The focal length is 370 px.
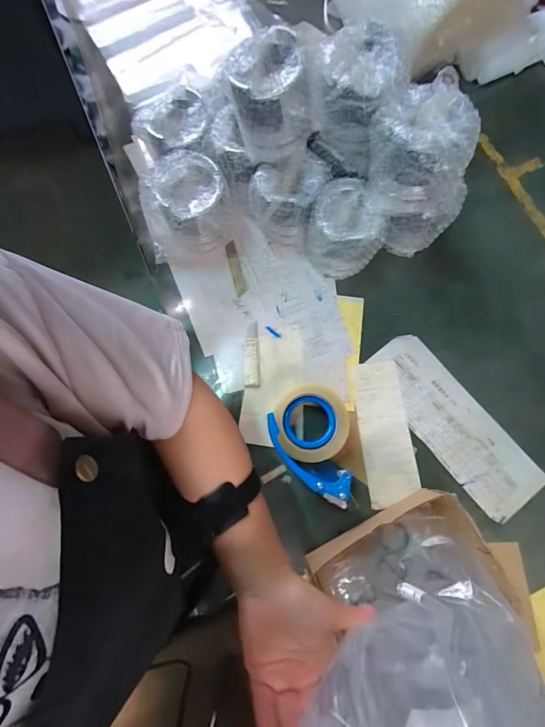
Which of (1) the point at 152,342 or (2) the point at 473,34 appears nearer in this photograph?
(1) the point at 152,342

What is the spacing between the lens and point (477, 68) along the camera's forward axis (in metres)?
0.704

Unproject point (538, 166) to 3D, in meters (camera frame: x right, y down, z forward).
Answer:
(0.470, -0.348, 0.647)

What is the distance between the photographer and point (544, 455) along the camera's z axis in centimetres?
53.7

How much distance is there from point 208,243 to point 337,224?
0.705 feet

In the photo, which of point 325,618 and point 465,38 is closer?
point 325,618

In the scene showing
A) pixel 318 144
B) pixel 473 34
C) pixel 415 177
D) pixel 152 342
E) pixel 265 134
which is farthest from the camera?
pixel 473 34

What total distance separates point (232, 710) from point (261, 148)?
0.806 metres

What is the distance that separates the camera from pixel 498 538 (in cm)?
50.8

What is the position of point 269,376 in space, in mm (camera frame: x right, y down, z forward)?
(-5, 21, 573)

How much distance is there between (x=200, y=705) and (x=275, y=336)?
55.4 cm

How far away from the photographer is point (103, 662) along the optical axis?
20.3 centimetres

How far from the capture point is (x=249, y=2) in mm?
744

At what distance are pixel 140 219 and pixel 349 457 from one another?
0.537 meters

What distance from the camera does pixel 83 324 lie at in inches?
9.73

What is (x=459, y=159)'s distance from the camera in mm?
428

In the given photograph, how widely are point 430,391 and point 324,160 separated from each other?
38.4 cm

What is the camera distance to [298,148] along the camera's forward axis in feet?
1.752

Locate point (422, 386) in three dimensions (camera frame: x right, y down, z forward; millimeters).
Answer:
(231, 36, 566)

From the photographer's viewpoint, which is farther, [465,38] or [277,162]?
[465,38]

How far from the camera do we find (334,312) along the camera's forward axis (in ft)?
1.951

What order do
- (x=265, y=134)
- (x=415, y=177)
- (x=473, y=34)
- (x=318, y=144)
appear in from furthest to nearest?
(x=473, y=34), (x=318, y=144), (x=265, y=134), (x=415, y=177)

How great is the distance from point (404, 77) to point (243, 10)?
20.65 inches
